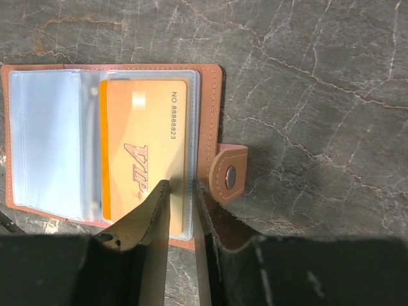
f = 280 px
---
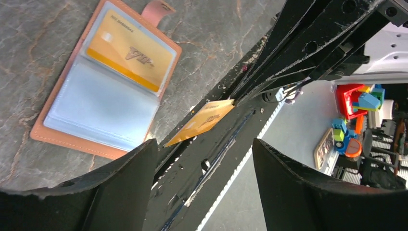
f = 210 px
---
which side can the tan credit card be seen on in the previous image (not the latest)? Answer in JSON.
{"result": "left"}
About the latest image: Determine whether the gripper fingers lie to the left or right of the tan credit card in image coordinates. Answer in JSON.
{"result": "right"}
